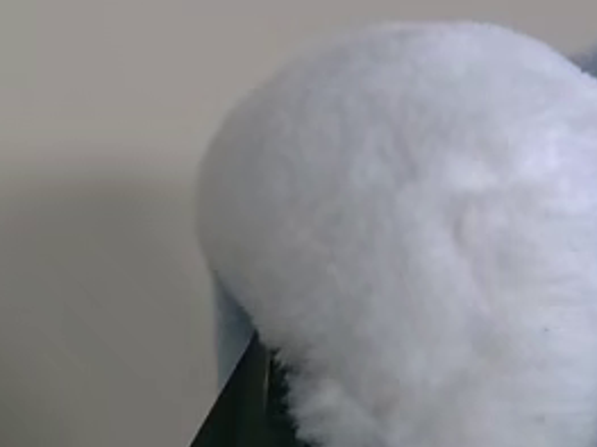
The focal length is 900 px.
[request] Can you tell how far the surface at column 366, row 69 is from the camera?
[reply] around 3.1 inches
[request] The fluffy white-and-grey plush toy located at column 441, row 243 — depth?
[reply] around 2.7 inches
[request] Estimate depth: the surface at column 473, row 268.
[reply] around 2.6 inches
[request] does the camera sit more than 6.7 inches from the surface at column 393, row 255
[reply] nope
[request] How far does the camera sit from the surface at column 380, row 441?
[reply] around 2.5 inches
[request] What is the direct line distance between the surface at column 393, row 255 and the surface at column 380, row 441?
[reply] around 0.5 inches
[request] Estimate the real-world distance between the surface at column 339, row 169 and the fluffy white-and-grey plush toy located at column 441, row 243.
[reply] around 0.4 inches
